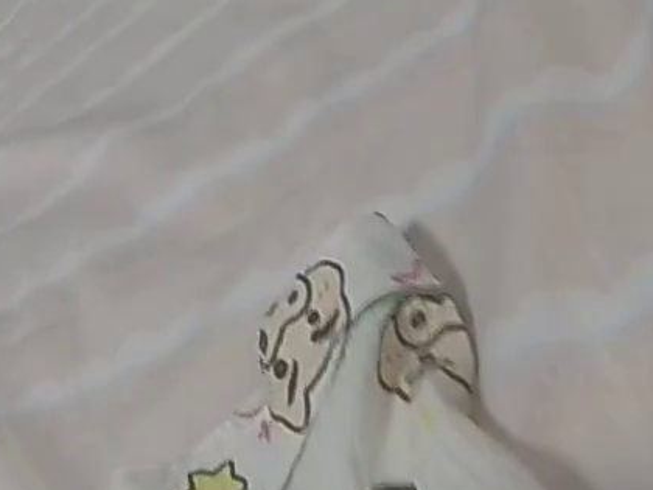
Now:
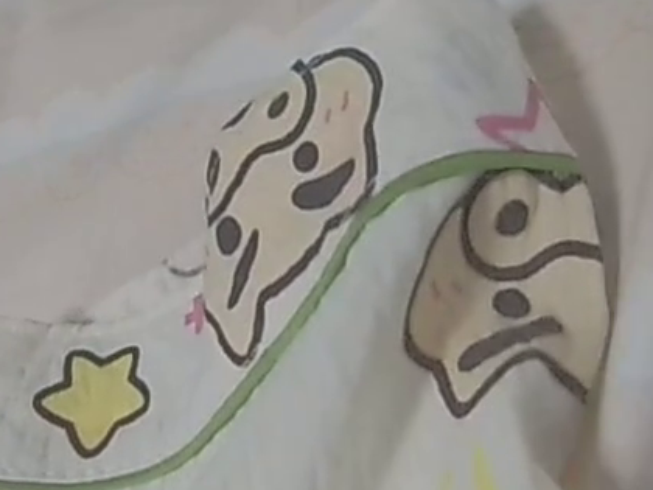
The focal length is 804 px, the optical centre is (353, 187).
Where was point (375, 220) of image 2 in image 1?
[354, 330]
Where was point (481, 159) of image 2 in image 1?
[396, 294]
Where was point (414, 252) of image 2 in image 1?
[375, 341]
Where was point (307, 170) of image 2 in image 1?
[315, 323]
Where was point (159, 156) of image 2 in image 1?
[217, 354]
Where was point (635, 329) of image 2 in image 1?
[489, 354]
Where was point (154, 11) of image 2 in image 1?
[184, 271]
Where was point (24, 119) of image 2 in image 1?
[103, 357]
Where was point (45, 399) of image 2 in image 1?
out of view
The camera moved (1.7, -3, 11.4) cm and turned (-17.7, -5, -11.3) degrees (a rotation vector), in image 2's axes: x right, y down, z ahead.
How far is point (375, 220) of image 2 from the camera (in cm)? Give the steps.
Same point in image 1: (354, 330)
Lens distortion: small
Corrected for the turn = (354, 330) rotated by (17.7, 5, 11.3) degrees = (421, 85)
Disparity in y = 85 − 220 = -135 px
Pixels from centre = 85 − 187 = -102 px
Depth = (focal length × move down − pixels from centre × move ahead) ÷ disparity = (804 × (-3) − (-102) × 11.4) ÷ (-135) = (-2412 − (-1162.8)) ÷ (-135) = -1249.2 ÷ (-135) = 9.3 cm
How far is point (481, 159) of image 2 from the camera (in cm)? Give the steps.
Same point in image 1: (396, 294)
Lens distortion: small
Corrected for the turn = (396, 294) rotated by (17.7, 5, 11.3) degrees = (470, 58)
Disparity in y = 58 − 159 = -101 px
Pixels from centre = 58 − 187 = -129 px
Depth = (focal length × move down − pixels from centre × move ahead) ÷ disparity = (804 × (-3) − (-129) × 11.4) ÷ (-101) = (-2412 − (-1470.6)) ÷ (-101) = -941.4 ÷ (-101) = 9.3 cm
